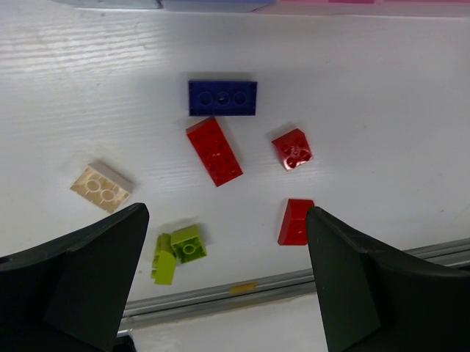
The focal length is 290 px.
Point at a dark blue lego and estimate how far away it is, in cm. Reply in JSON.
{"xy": [213, 98], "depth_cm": 26.7}
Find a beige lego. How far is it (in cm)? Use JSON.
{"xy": [100, 185], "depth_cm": 26.9}
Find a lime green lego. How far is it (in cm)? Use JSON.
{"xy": [188, 246], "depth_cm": 32.3}
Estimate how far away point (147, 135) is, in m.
0.28
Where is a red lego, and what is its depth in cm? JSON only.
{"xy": [206, 136], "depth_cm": 27.0}
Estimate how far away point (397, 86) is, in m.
0.30
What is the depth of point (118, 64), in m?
0.25
